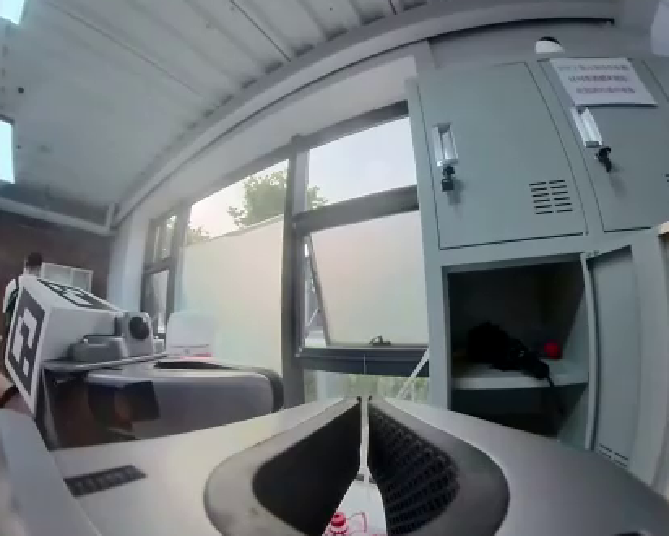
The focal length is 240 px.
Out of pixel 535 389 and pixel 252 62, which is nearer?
pixel 535 389

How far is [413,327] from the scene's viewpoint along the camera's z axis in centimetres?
124.9

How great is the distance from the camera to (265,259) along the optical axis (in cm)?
174.4

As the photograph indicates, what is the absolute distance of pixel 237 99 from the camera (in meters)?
1.62

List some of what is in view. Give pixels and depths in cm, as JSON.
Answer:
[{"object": "umbrella", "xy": [502, 346], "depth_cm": 44.5}]

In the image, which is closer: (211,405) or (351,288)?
(211,405)

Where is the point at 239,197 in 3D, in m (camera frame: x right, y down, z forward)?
(-0.838, -0.613, 2.084)

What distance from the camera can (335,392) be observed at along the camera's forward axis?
1.40 m

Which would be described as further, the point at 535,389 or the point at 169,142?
the point at 169,142

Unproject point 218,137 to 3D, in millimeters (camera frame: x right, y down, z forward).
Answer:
(-979, -1068, 1844)

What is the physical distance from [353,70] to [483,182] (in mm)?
1331

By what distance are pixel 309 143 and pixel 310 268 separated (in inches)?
37.03

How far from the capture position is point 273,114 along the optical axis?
1.54m

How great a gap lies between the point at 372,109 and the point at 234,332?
6.139ft

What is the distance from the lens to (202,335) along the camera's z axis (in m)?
1.12

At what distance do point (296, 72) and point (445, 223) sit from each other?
151.8 cm

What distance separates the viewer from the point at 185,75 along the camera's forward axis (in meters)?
1.45

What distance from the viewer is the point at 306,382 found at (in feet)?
4.83
